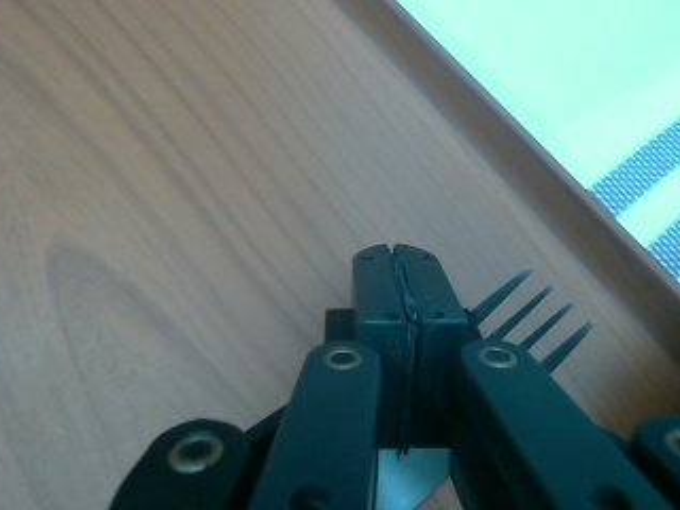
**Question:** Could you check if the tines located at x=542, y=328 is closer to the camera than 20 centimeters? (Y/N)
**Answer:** Y

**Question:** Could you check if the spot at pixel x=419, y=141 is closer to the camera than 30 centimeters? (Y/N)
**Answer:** Y

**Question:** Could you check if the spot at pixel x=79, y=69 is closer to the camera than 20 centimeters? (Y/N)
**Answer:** Y

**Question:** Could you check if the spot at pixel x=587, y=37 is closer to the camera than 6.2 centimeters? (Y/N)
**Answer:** N

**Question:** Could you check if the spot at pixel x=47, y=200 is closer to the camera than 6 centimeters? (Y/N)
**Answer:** N

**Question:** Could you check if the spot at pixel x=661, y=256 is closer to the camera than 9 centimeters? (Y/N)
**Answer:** N

